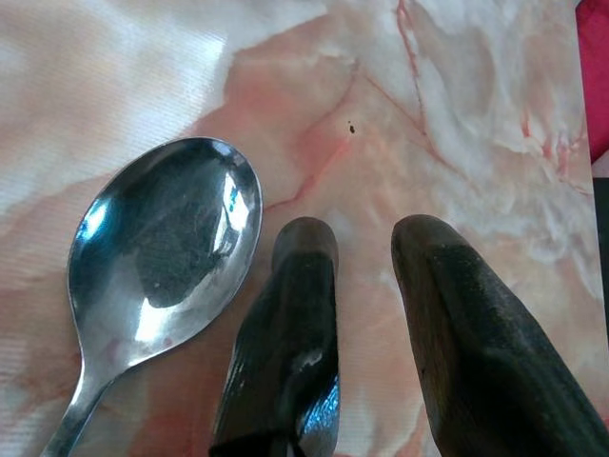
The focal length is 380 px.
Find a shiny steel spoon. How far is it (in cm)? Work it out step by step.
Pixel: (161, 248)
Edge pixels: (74, 237), (181, 344)
Size in the image = sqrt((181 - 74)^2 + (344 - 237)^2) = 151 px
True size: about 3.6 cm
Depth = focal length * true size / size in the image = 380 * 3.6 / 151 = 9.1 cm
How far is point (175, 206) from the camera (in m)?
0.102
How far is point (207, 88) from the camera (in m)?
0.123
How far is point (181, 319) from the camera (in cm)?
9.5
